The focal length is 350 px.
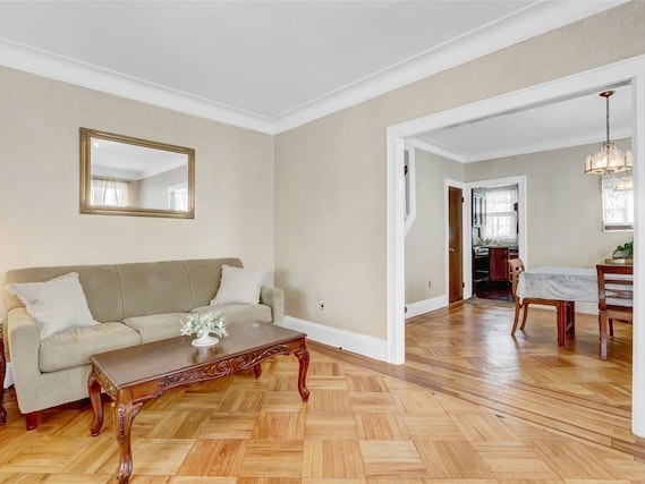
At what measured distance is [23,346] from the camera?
2034 millimetres

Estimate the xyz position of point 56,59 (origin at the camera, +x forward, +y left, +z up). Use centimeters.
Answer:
(283, 219, 150)

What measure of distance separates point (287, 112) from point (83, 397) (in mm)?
3343

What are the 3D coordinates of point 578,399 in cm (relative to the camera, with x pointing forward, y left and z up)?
(248, -179, -110)

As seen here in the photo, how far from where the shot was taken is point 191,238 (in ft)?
12.3

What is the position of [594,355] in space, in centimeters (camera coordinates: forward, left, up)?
(338, -259, -108)

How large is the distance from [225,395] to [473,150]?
532cm

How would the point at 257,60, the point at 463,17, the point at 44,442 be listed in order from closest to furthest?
the point at 44,442 < the point at 463,17 < the point at 257,60

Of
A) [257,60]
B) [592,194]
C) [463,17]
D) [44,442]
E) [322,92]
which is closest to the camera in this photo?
[44,442]

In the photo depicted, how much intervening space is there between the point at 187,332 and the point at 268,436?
814 mm

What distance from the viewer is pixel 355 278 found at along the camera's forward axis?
3.58 metres

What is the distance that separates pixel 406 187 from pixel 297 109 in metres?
1.89

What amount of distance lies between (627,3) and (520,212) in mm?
4068

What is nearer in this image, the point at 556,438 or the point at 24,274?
the point at 556,438

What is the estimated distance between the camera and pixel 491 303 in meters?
6.01

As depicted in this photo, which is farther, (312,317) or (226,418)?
(312,317)

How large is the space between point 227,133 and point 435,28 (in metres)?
2.47

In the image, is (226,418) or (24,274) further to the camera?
(24,274)

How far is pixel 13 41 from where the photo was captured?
2.58m

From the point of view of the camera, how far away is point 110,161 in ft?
10.5

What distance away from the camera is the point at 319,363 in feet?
10.6

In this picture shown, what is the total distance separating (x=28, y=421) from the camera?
2.07 metres

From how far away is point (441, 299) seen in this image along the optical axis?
5.66 m
